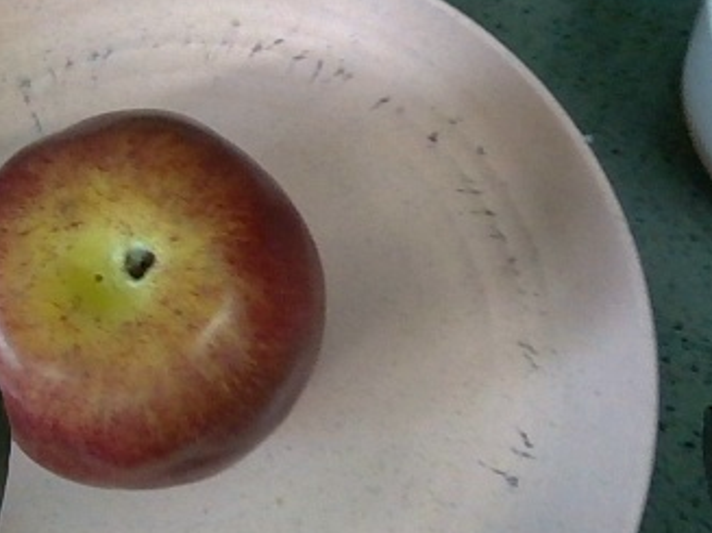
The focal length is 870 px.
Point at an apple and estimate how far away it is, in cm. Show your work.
Location: (136, 279)
Edges: (30, 145), (245, 452)
Span in pixels = √((245 - 30)² + (452 - 145)²) = 375 px
Actual span ≈ 7.4 cm
Depth = focal length · actual span / span in pixels = 870 · 7.4 / 375 = 17.2 cm
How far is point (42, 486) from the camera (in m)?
0.212
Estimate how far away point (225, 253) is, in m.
0.159
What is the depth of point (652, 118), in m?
0.257
